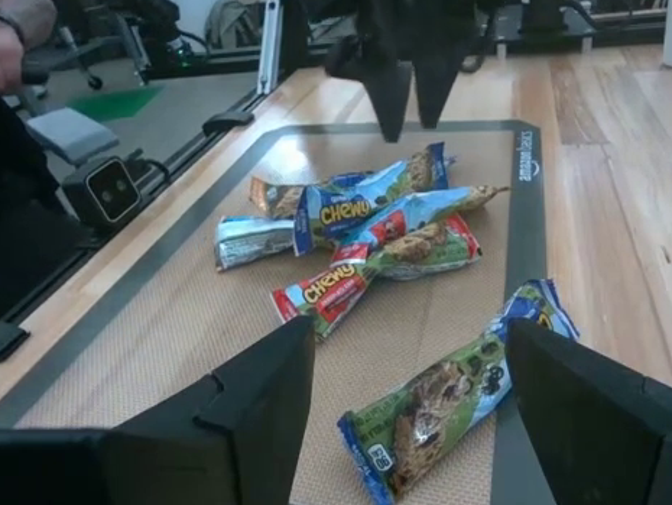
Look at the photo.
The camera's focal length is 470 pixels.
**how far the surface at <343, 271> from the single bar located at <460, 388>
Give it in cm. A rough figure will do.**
10

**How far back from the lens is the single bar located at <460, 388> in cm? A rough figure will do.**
20

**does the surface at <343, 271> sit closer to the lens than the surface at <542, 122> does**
Yes

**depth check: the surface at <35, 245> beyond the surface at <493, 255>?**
Yes

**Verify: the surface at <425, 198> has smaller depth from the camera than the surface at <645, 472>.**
No

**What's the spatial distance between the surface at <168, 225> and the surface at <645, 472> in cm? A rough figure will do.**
40

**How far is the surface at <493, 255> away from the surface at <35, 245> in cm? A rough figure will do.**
37

